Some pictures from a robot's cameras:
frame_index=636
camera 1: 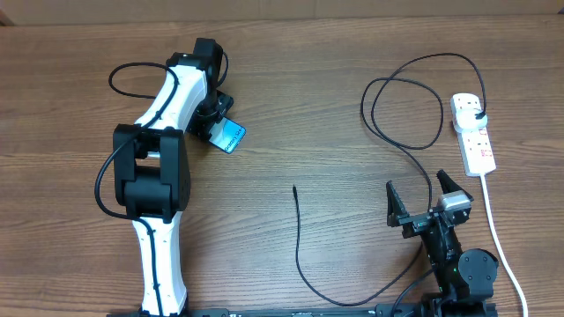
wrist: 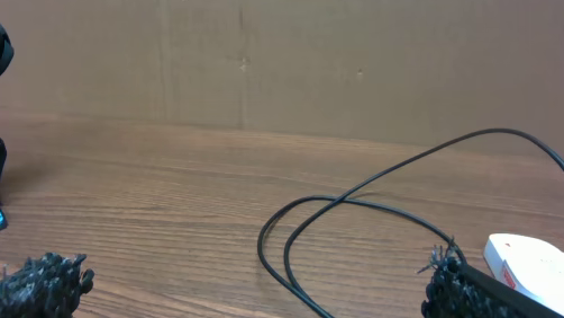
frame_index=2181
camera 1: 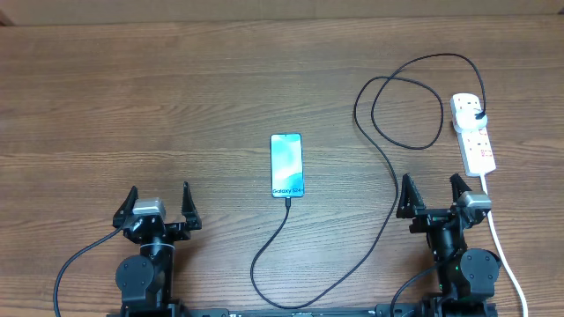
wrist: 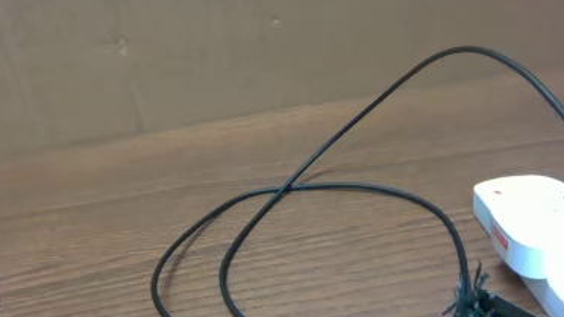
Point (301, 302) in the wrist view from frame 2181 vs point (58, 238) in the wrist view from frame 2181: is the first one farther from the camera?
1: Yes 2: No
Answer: 2
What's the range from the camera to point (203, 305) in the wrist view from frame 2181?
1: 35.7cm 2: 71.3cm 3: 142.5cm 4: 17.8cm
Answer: 1
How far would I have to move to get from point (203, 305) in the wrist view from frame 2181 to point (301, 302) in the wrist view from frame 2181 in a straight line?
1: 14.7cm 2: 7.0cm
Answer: 2
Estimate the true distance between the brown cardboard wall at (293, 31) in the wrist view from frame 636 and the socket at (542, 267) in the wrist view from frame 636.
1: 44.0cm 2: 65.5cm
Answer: 1
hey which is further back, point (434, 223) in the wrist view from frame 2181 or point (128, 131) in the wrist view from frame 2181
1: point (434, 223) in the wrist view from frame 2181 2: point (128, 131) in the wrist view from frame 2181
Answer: 2
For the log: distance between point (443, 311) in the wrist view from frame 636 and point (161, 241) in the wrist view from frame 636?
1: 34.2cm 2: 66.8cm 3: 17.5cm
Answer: 1
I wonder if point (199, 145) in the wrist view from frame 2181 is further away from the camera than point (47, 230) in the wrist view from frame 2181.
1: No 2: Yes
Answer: 2
